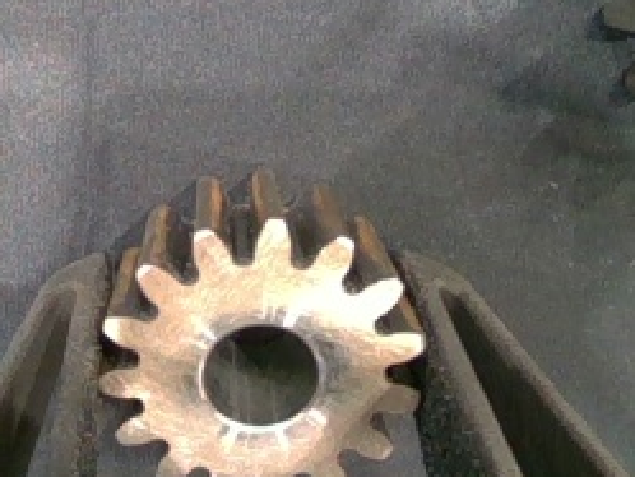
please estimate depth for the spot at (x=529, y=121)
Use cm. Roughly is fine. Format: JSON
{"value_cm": 12}
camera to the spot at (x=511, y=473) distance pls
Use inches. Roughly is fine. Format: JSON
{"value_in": 3}
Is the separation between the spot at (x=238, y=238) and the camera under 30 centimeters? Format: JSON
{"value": true}
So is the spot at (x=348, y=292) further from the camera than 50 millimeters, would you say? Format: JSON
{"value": true}
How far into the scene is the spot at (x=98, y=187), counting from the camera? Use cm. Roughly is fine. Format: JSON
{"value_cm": 12}
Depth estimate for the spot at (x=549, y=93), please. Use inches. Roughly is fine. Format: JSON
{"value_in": 5}
